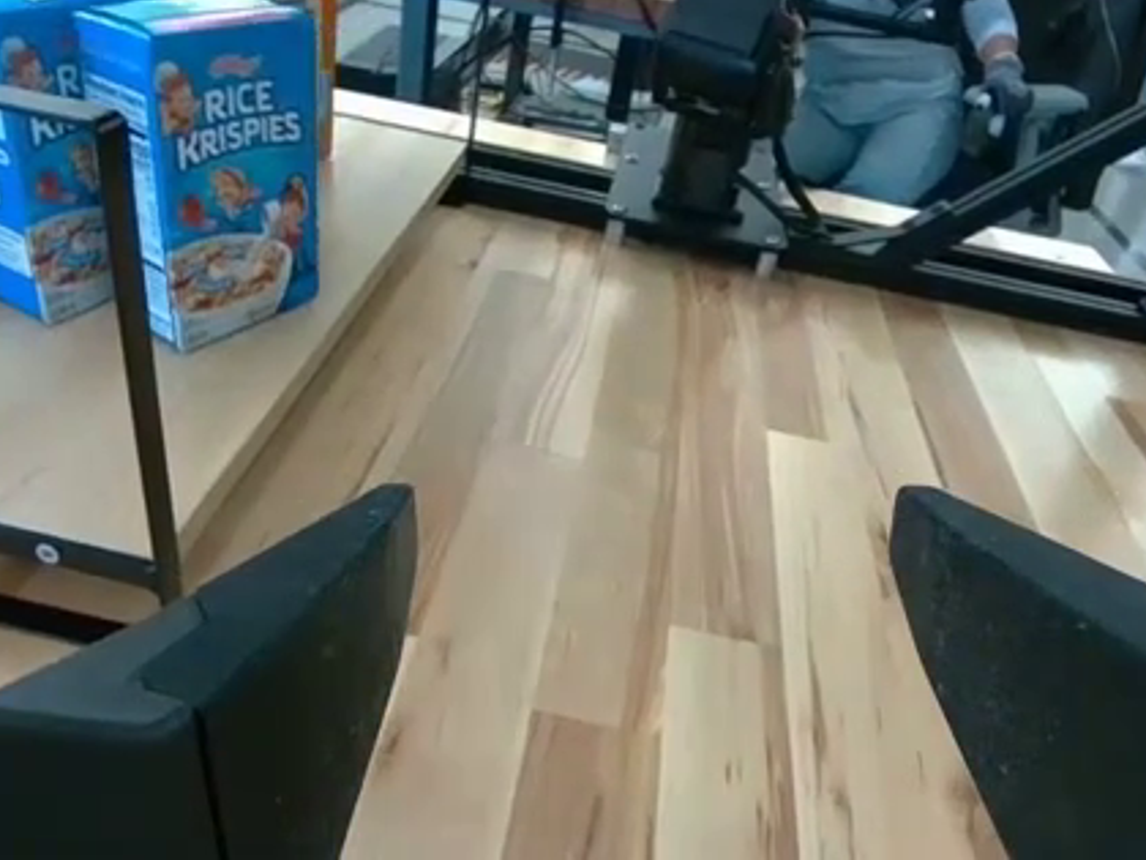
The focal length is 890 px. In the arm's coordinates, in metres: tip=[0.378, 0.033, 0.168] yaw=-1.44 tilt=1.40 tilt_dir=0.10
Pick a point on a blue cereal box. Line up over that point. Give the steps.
Blue cereal box: at (195, 58)
Where the gripper would land: below the picture
Offset right in the picture ≈ -0.147 m
Offset up in the picture ≈ 0.233 m
Picture right, in the arm's axes = (cos(yaw), sin(yaw)) = (cos(-1.44), sin(-1.44)) = (0.130, -0.991)
Picture up, in the arm's axes = (-sin(yaw), cos(yaw)) = (0.991, 0.130)
Move = offset right * picture right + offset up * picture up = -0.147 * (0.130, -0.991) + 0.233 * (0.991, 0.130) = (0.212, 0.176) m
Goal = tip + move = (0.378, 0.033) + (0.212, 0.176) = (0.590, 0.209) m
Distance to move = sqrt(0.212^2 + 0.176^2) = 0.276 m
Already lined up (within 0.02 m)? 0.276 >= 0.02, so no
